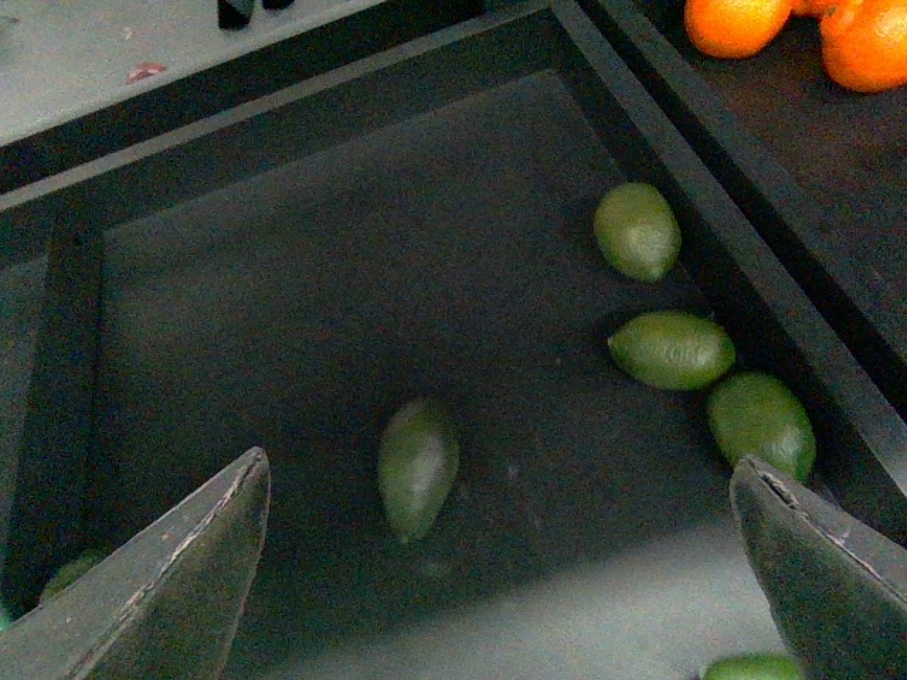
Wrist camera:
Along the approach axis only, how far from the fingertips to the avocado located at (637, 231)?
13.5 inches

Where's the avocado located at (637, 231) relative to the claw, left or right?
right

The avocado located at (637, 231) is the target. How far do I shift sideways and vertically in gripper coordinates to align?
right: 5.2 inches and down: 2.8 inches

